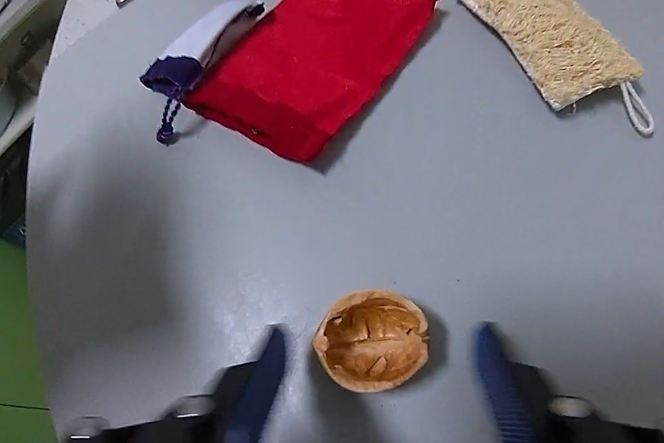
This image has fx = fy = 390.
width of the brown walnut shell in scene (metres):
0.04
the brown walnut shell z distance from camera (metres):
0.13
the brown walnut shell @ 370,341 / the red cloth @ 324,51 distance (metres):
0.14
